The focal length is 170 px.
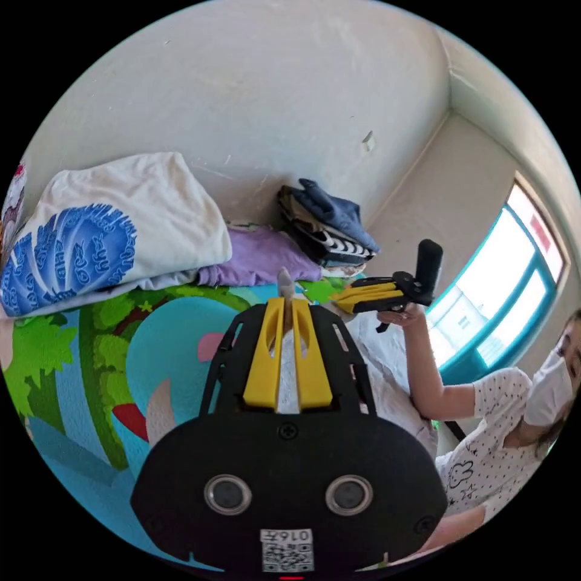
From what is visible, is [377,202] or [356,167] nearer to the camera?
[356,167]

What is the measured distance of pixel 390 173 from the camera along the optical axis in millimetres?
1416

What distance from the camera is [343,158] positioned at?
35.18 inches

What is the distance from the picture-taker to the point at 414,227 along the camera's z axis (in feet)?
6.018

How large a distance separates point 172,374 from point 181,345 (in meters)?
0.054

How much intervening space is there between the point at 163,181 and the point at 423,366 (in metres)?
0.829

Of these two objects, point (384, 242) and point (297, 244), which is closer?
point (297, 244)

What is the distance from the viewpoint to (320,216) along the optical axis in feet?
2.163

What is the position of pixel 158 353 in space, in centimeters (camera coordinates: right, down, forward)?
(-21.4, 9.1, 21.2)

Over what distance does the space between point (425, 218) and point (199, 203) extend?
2552 millimetres

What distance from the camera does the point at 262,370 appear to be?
0.235 feet

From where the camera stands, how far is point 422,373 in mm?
377

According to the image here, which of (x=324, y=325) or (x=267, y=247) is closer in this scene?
(x=324, y=325)

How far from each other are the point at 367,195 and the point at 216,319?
6.064ft

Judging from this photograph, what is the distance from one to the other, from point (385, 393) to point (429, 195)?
2.562 meters

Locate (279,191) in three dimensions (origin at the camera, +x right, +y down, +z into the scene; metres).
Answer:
(-0.073, -0.574, 0.837)

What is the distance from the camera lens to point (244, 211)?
79.8 cm

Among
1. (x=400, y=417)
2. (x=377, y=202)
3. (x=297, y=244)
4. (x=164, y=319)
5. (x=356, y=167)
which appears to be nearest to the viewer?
(x=164, y=319)

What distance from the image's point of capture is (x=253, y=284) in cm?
46.5

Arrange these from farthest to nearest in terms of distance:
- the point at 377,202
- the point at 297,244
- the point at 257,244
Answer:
the point at 377,202 → the point at 297,244 → the point at 257,244

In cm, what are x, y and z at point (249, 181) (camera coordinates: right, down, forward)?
(-20.5, -53.4, 67.7)

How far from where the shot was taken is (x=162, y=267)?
24.3 centimetres
